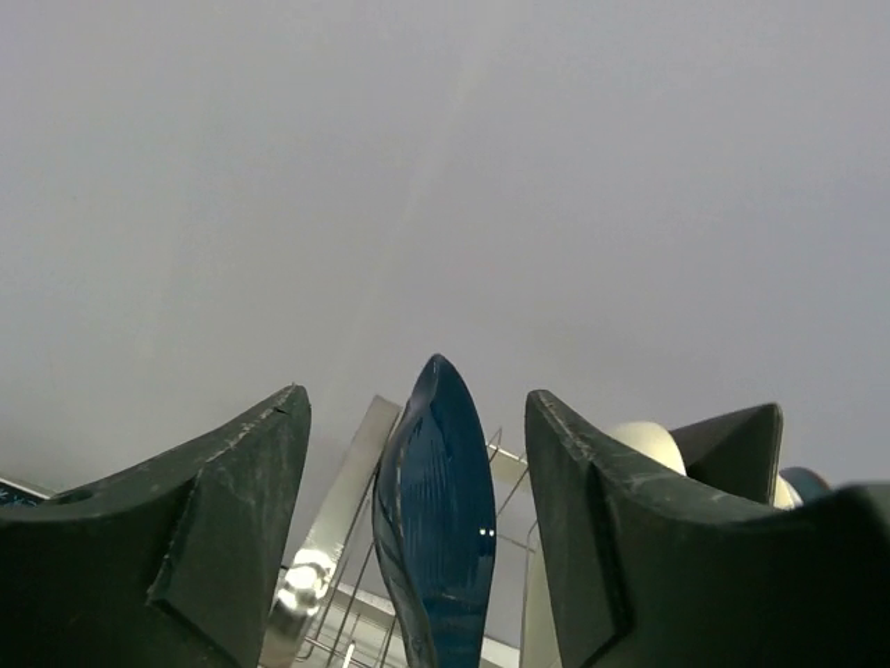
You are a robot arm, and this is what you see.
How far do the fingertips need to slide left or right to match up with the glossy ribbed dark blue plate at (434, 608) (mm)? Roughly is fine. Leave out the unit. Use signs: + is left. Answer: -5
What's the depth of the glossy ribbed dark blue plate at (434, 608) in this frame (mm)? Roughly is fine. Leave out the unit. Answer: 314
